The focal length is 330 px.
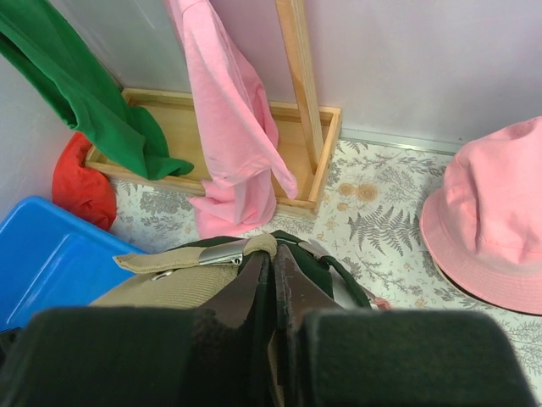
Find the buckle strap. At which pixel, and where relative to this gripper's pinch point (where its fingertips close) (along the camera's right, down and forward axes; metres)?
[212, 253], offset (-0.028, 0.002, 0.003)

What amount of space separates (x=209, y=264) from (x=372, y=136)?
633 mm

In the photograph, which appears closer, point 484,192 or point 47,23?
point 484,192

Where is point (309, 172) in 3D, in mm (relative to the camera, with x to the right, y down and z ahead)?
(73, -71, 682)

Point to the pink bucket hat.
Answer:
[492,212]

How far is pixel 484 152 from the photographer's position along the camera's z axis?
1.271ft

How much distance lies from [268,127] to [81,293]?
524mm

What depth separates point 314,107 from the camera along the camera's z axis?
538mm

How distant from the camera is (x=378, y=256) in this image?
1.974ft

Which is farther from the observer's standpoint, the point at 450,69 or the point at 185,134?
the point at 185,134

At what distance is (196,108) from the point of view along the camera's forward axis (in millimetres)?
317

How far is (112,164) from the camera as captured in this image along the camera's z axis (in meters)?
0.80

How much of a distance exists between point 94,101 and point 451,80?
568mm

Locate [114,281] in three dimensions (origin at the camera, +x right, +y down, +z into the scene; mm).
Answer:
(-333, 156, 688)

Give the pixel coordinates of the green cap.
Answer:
(339, 271)

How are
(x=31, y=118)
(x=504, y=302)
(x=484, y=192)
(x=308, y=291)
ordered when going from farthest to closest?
1. (x=31, y=118)
2. (x=504, y=302)
3. (x=484, y=192)
4. (x=308, y=291)

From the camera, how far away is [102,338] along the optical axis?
0.108ft

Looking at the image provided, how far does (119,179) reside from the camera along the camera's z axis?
2.607 feet

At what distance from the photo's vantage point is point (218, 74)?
0.25m

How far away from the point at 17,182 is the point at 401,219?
2.597 ft
